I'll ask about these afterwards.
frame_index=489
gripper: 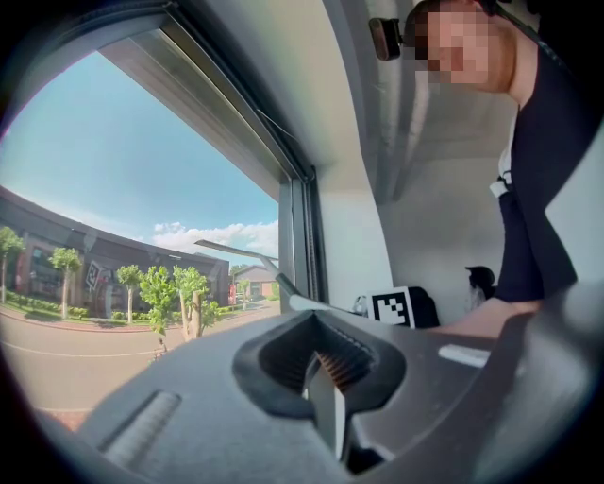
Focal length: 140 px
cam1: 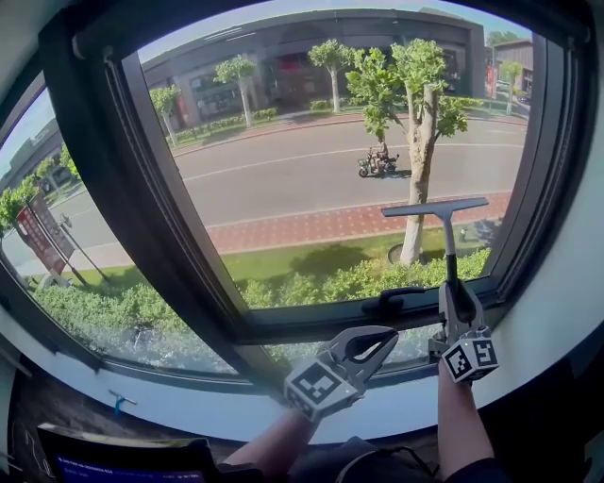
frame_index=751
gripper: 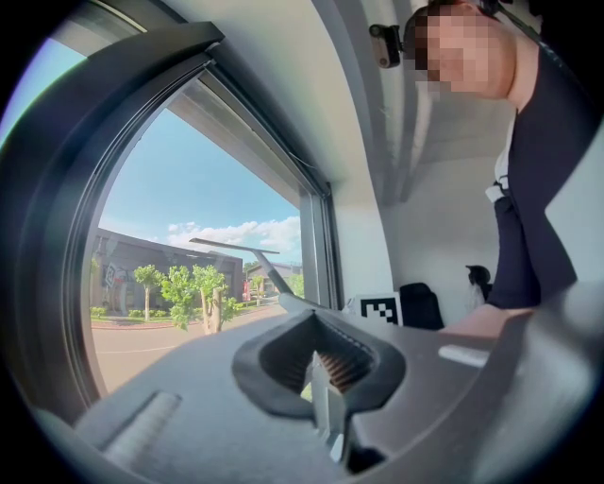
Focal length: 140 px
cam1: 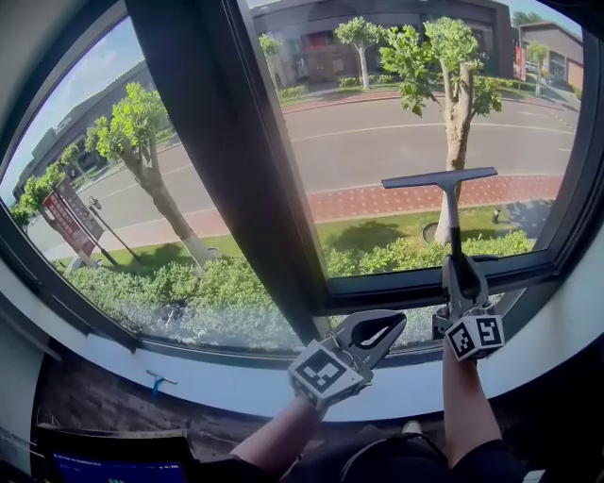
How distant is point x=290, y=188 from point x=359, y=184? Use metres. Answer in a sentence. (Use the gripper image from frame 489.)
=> The real-world distance between point x=359, y=184 and point x=290, y=188 is approximately 0.319 m.
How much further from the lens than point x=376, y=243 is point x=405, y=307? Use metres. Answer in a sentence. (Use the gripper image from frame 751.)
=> The front-to-back separation from point x=376, y=243 back to point x=405, y=307 is 0.330 m.
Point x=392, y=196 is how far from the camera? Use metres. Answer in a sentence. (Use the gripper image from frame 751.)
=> Measured from the camera, point x=392, y=196 is 1.351 m away.
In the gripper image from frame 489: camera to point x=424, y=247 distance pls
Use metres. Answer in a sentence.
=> Seen from the camera, point x=424, y=247 lies at a depth of 1.126 m.
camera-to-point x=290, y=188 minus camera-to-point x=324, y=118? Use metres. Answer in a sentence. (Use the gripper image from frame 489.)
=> The depth of point x=290, y=188 exceeds that of point x=324, y=118 by 0.203 m.
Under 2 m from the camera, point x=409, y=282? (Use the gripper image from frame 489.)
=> yes
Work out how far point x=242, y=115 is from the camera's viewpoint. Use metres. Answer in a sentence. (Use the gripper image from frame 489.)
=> Point x=242, y=115 appears at a camera distance of 0.334 m.
